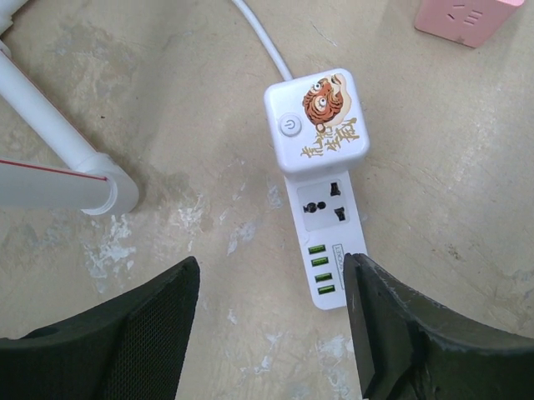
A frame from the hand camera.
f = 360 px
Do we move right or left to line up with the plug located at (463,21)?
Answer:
I'd say right.
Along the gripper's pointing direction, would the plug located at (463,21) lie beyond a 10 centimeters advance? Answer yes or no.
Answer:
yes
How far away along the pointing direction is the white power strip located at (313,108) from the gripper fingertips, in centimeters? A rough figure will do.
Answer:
About 10 centimeters, forward only.
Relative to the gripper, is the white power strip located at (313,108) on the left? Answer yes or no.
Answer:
no
